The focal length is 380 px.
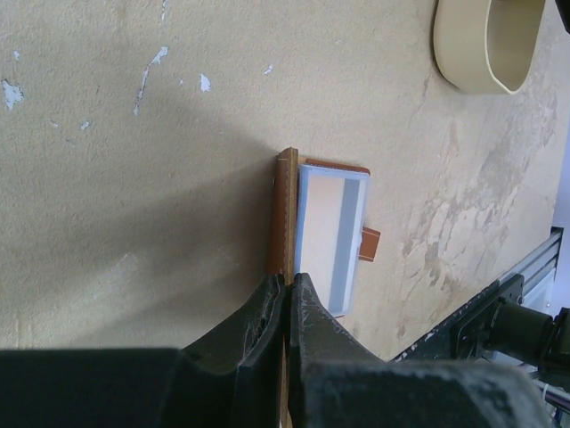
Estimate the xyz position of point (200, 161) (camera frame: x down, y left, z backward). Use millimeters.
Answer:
(-24, 38, -179)

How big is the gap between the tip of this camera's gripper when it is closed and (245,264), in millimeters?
63

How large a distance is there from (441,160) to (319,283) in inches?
6.74

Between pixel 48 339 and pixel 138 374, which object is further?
pixel 48 339

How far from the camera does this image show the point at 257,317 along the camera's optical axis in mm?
96

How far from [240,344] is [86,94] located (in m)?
0.115

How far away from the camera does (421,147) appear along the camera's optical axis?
0.300 meters

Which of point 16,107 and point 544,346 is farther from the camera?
point 544,346

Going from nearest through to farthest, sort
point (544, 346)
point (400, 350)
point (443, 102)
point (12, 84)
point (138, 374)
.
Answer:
point (138, 374) → point (12, 84) → point (443, 102) → point (400, 350) → point (544, 346)

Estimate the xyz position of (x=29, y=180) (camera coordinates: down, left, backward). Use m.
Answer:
(-0.012, 0.089, -0.138)

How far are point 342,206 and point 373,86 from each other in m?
0.084

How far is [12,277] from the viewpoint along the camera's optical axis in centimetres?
14.1

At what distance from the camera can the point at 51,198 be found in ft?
0.471

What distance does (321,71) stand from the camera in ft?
0.707

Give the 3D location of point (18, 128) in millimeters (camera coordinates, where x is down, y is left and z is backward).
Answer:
(-29, 89, -133)

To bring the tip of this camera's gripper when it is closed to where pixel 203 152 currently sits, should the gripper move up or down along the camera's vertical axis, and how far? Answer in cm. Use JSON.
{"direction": "up", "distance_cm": 5.5}

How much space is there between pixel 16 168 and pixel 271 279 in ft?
0.310

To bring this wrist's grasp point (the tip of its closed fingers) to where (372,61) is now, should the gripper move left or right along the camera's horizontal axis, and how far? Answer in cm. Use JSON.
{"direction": "right", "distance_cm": 5.4}

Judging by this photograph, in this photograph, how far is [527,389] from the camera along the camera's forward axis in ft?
0.099

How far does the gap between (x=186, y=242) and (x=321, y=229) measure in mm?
80

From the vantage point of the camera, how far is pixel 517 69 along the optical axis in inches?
11.92

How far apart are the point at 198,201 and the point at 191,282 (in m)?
0.040

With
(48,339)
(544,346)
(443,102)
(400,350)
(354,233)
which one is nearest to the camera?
(48,339)

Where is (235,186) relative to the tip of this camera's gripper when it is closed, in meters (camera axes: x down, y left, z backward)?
(-0.040, 0.026, -0.045)

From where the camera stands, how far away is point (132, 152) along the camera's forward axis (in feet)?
0.521

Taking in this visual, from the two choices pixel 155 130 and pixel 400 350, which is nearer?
pixel 155 130

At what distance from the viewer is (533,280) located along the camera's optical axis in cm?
57.0
